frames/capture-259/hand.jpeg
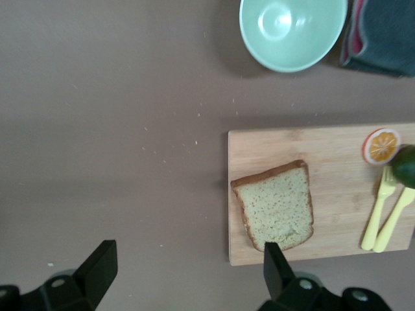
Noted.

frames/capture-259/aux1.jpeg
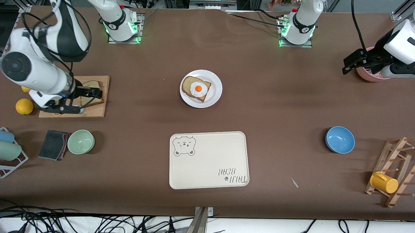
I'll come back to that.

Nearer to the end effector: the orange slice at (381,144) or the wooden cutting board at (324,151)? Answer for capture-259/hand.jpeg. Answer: wooden cutting board
